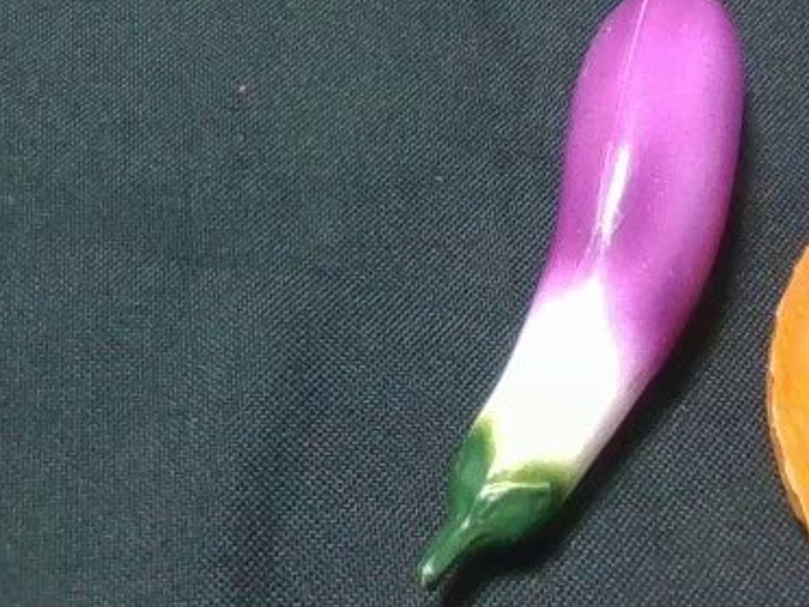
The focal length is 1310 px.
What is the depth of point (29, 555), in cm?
11.8
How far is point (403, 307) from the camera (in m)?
0.379
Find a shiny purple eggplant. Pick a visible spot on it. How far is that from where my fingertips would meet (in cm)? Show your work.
Where the fingertips would meet: pixel (384, 458), depth: about 12.4 cm
Shiny purple eggplant: pixel (657, 94), depth: about 36.8 cm
Ahead = object depth - fingertip depth = 36.8 - 12.4 = 24.4 cm
Right of the fingertips: about 8.3 cm
Down from the fingertips: about -4.2 cm
Total distance = sqrt(ahead^2 + right^2 + down^2) = sqrt(24.4^2 + 8.3^2 + (-4.2)^2) = 26.1 cm
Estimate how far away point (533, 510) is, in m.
0.329
